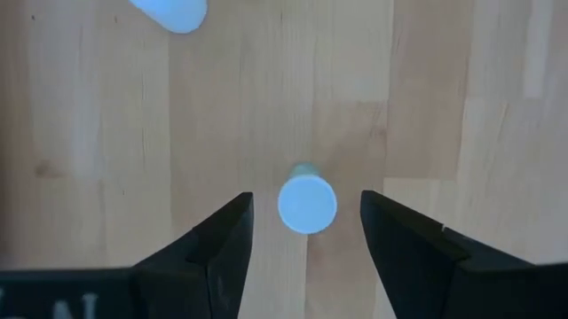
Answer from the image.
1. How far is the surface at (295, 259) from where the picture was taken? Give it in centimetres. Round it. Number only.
19
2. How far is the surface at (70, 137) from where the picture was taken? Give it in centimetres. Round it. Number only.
19
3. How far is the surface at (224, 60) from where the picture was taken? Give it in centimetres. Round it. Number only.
18
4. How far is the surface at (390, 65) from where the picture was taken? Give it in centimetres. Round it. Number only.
18
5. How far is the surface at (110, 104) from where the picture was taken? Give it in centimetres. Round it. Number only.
19
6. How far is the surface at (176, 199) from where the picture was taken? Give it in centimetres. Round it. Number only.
19
